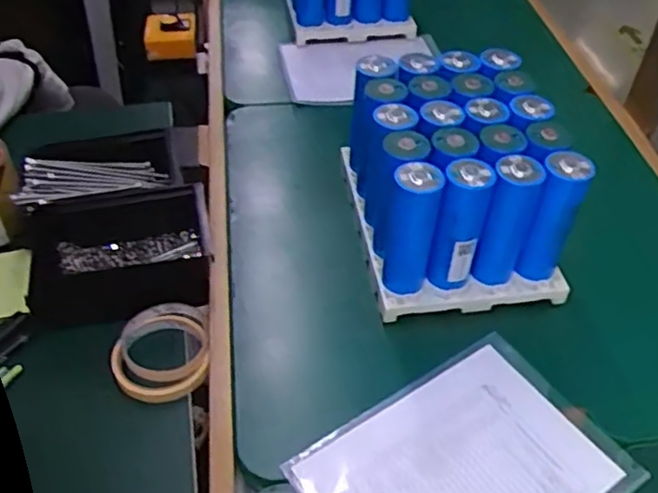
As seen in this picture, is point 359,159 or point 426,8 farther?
point 426,8

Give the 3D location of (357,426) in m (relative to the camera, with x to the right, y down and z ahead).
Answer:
(0.023, 0.144, 0.533)

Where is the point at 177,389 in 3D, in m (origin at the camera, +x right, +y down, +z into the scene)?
(-0.135, 0.128, 0.596)

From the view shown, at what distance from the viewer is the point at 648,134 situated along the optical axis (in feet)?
2.75

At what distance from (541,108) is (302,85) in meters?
0.42

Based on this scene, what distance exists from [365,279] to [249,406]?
0.16 m

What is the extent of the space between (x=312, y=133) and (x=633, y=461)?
0.52 m

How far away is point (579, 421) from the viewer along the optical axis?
1.803 feet

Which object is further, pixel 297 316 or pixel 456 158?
pixel 297 316

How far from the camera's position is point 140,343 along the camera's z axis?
0.63 meters

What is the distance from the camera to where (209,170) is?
767mm

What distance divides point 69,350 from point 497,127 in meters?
0.45

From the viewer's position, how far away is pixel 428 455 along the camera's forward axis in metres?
0.52

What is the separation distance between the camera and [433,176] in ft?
1.74

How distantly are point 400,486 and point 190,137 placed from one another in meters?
0.49

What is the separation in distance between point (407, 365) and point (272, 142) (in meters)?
0.34

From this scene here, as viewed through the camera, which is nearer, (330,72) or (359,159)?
(359,159)

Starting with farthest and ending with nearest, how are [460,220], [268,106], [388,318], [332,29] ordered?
[332,29] > [268,106] > [388,318] > [460,220]

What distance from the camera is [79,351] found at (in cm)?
63.4

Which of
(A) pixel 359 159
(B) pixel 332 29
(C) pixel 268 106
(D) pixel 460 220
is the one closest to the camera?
(D) pixel 460 220

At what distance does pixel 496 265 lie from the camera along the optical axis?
23.91 inches

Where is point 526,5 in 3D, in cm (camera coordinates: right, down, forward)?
(39.6, -48.5, 133.8)

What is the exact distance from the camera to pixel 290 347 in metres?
0.62
